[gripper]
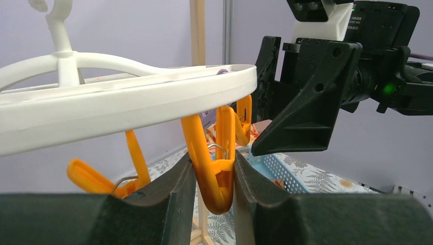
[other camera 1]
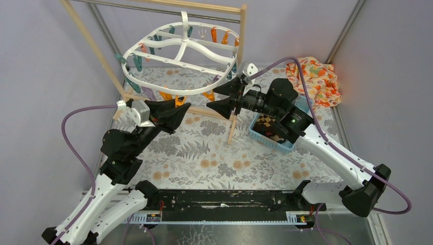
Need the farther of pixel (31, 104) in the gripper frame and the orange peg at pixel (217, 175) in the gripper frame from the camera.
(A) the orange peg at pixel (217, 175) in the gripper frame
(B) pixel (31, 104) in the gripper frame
A
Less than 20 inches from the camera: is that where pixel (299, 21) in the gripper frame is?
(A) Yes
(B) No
A
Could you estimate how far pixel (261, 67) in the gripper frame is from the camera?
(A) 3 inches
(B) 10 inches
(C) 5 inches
B
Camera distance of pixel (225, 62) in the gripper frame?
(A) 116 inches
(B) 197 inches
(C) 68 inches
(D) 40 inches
D
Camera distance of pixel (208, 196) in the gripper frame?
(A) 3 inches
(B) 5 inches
B
